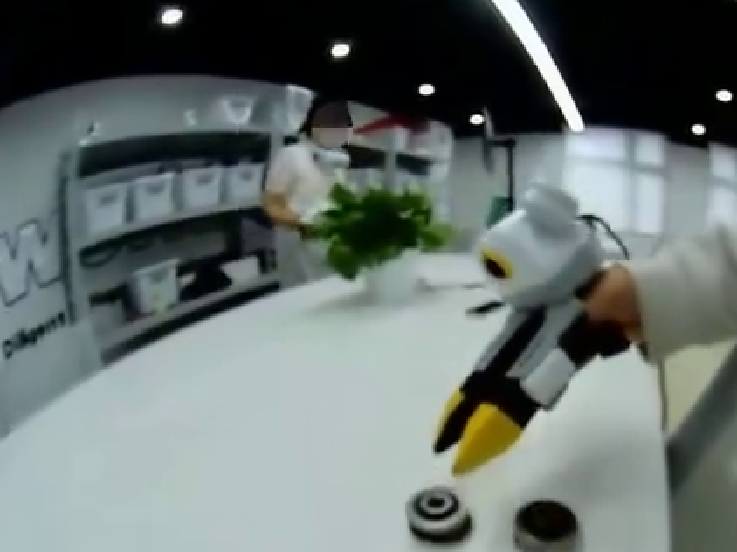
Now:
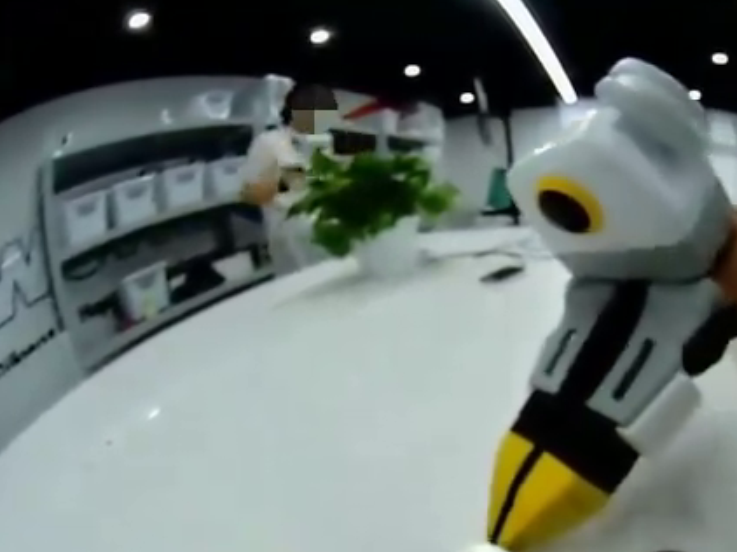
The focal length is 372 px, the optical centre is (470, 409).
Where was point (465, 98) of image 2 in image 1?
[474, 119]
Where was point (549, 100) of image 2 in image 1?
[556, 127]
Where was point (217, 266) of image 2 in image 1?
[225, 268]
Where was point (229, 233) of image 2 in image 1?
[239, 236]
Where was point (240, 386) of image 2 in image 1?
[270, 385]
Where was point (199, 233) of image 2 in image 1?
[211, 233]
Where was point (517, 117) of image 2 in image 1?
[521, 146]
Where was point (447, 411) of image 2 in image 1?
[429, 413]
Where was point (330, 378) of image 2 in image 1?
[344, 384]
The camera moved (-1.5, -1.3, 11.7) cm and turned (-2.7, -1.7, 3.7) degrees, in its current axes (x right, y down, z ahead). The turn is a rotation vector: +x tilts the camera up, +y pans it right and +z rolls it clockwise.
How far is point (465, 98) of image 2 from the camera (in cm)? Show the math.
Match in image 1: (474, 119)
Lens distortion: too large to triangulate
Depth ≈ 361.9 cm
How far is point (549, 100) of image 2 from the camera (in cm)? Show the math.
Match in image 1: (556, 127)
Lens distortion: too large to triangulate
Depth ≈ 354.6 cm
